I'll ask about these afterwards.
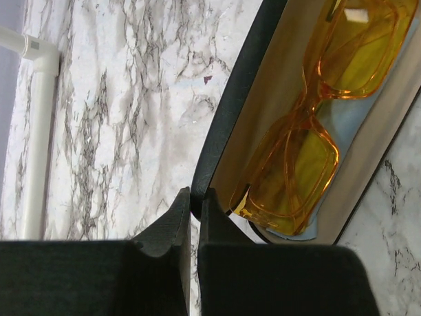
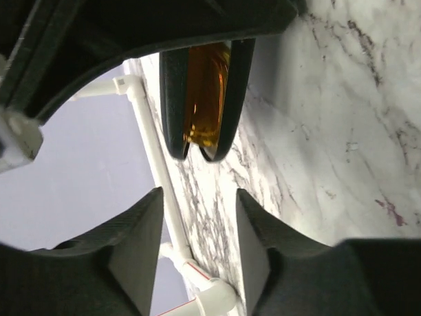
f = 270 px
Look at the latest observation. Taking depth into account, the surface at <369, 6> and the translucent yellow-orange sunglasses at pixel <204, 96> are 8.4 cm apart.
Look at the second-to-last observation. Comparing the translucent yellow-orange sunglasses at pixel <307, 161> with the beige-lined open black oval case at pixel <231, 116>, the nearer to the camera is the beige-lined open black oval case.
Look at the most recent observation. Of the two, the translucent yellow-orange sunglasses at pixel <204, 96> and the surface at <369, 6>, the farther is the translucent yellow-orange sunglasses at pixel <204, 96>.
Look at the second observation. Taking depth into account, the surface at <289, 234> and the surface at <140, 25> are 9.4 cm apart.
